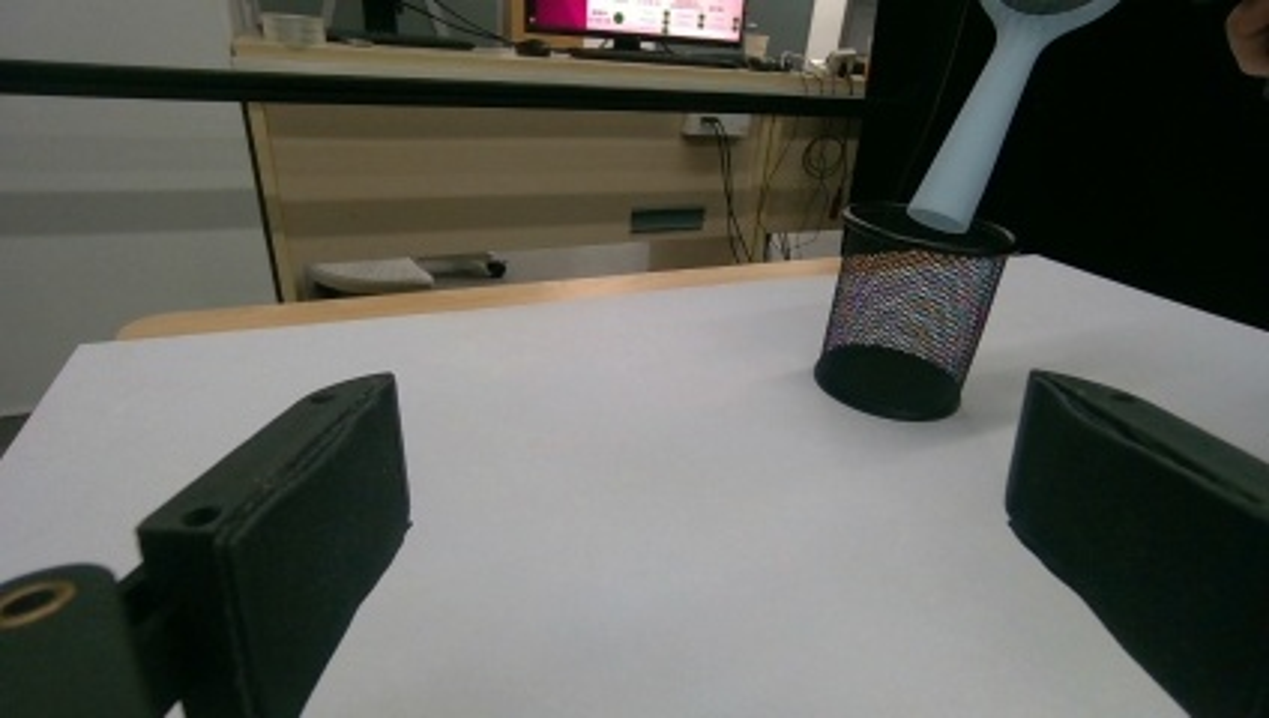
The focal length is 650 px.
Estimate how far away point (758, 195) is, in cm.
171.6
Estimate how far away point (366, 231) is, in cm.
137.4
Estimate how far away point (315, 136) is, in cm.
124.6
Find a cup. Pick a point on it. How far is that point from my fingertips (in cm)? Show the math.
Where the fingertips would meet: pixel (690, 402), depth ≈ 11.4 cm
Cup: pixel (917, 279), depth ≈ 32.0 cm
Forward = object depth - fingertip depth = 32.0 - 11.4 = 20.6 cm
Right of the fingertips ≈ 12.9 cm
Down from the fingertips ≈ -4.7 cm
Distance = sqrt(forward^2 + right^2 + down^2) = sqrt(20.6^2 + 12.9^2 + (-4.7)^2) = 24.8 cm
